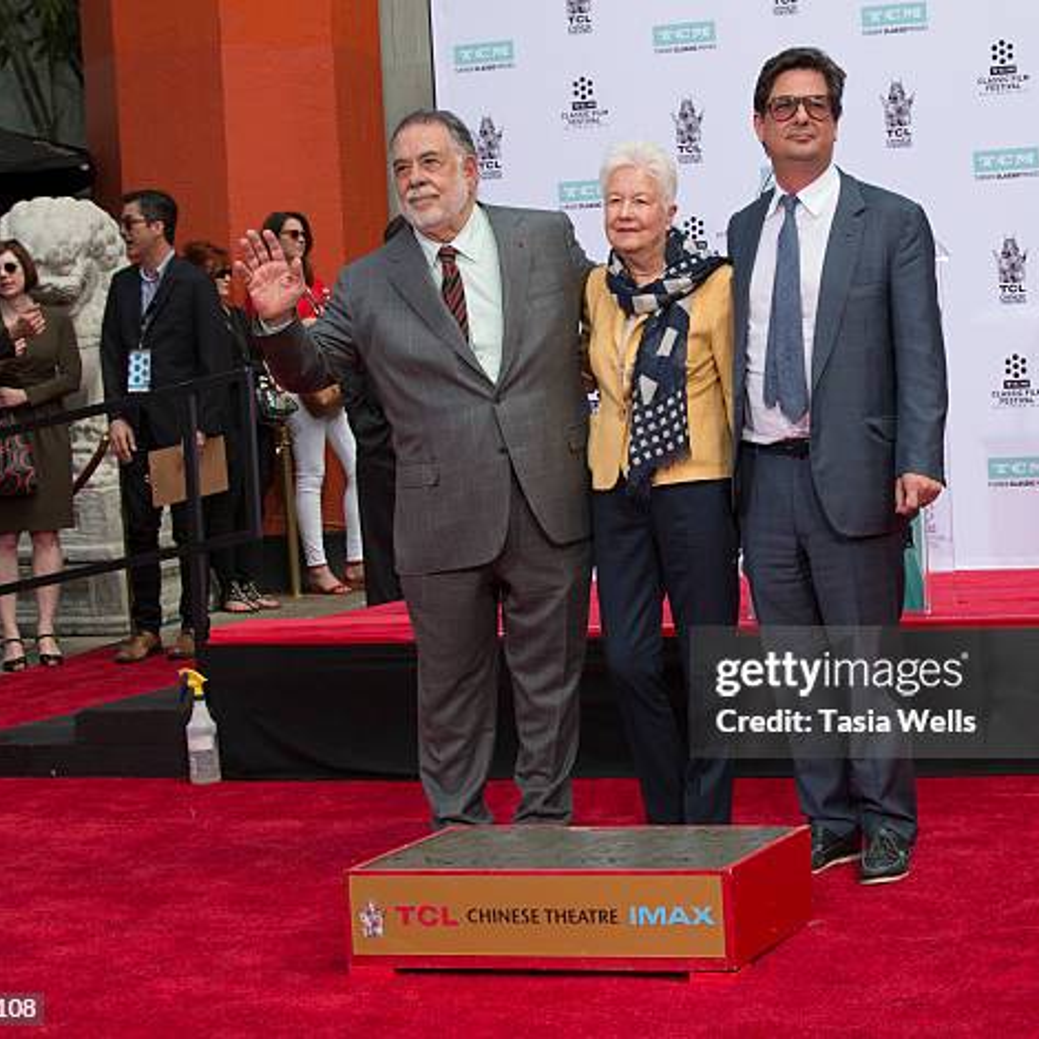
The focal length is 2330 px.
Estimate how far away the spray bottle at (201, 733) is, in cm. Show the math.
Endpoints: (196, 668), (205, 785)
Real size ≈ 30.8 cm
Size in pixels = sqrt((205 - 196)^2 + (785 - 668)^2) = 117 px
Depth = focal length * real size / size in pixels = 2330 * 30.8 / 117 = 613.4 cm
